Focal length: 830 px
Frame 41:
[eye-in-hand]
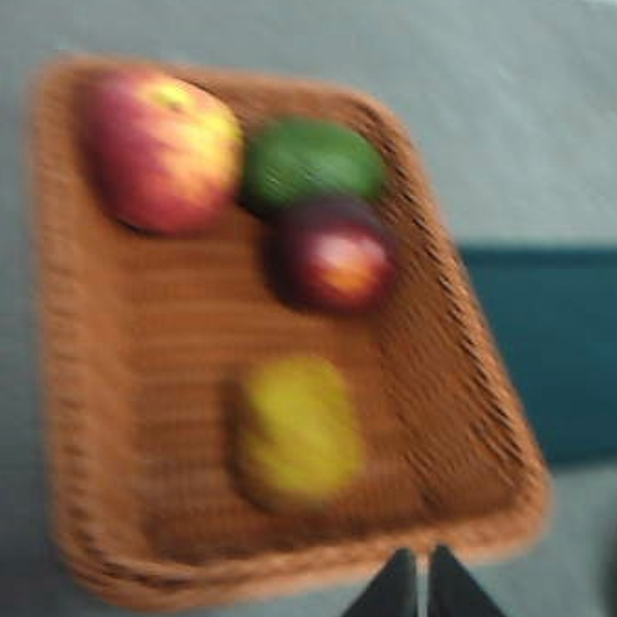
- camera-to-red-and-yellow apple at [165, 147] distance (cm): 39.0
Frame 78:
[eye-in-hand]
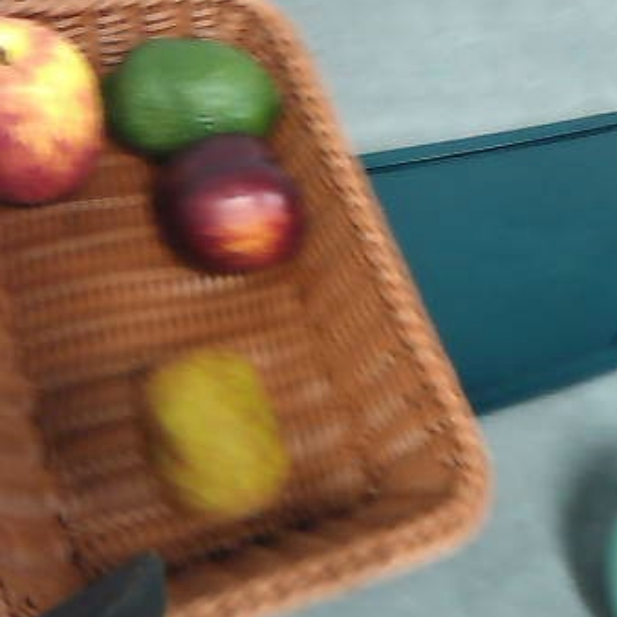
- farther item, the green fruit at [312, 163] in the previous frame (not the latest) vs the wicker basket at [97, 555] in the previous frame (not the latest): green fruit
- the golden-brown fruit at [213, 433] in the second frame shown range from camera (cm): 32.0
